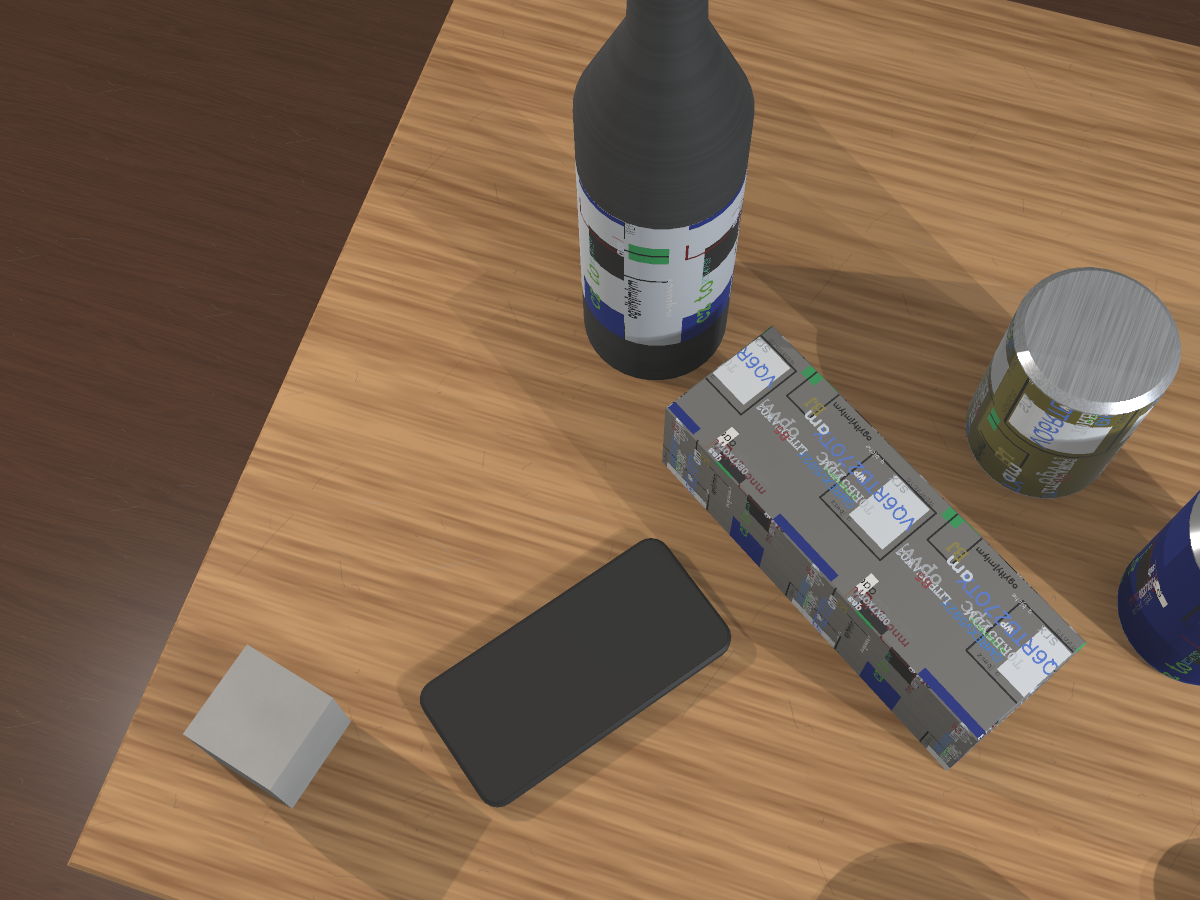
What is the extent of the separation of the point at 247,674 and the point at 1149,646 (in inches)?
16.42

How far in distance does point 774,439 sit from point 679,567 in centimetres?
8.5

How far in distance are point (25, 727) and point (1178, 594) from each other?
3.437ft

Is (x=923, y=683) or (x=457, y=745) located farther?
(x=457, y=745)

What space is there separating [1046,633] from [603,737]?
208 millimetres

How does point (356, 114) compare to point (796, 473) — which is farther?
point (356, 114)

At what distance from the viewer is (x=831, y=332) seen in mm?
792

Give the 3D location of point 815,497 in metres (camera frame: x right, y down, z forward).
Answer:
(0.098, 0.022, 0.683)

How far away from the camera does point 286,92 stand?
5.272ft

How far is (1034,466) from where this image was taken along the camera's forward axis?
718mm

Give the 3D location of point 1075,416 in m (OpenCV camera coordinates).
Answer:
(0.210, -0.015, 0.662)

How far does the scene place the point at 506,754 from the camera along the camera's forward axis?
69.9 cm

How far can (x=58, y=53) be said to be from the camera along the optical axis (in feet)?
5.35

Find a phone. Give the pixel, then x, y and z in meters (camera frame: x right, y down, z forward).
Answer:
[574,671], at (-0.012, 0.105, 0.714)

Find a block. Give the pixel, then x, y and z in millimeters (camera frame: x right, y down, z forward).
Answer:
(268,726), at (-147, 123, 666)

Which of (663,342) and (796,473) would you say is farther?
(663,342)

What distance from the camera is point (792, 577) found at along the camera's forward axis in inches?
27.83

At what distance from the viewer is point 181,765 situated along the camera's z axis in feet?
2.32

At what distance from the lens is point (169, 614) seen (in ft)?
4.53
